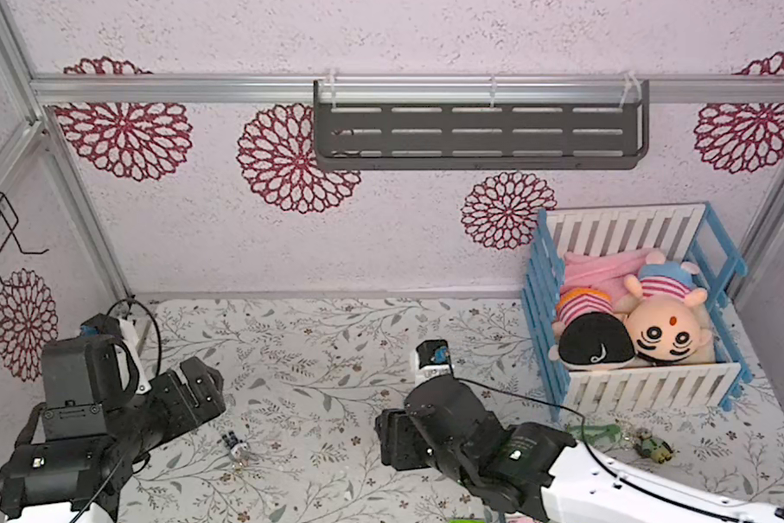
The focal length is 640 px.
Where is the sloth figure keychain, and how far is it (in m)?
(656, 449), 1.009 m
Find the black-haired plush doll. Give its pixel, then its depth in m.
(593, 336), 1.016 m
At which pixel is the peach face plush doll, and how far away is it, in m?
(662, 303), 1.042 m
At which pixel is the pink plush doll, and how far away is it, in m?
(596, 280), 1.139 m
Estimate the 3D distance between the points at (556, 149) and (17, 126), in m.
0.800
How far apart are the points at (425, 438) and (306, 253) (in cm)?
66.8
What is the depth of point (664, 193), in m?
1.129
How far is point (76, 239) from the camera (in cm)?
113.1
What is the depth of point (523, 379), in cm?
112.9
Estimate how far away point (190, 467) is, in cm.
100.9
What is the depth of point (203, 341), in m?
1.180
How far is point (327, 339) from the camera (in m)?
1.179
